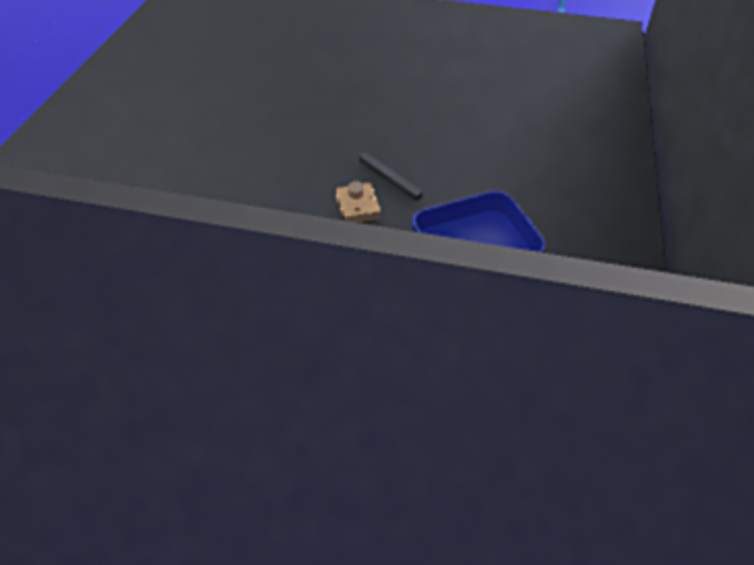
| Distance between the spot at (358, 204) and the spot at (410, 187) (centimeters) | 9.7 |
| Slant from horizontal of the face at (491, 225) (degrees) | 0 |
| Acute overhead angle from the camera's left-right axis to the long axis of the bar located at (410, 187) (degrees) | 47 |
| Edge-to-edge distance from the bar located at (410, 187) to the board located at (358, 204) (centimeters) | 3.8 |
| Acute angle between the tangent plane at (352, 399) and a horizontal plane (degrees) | 90 |
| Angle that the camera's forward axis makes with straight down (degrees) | 40 |
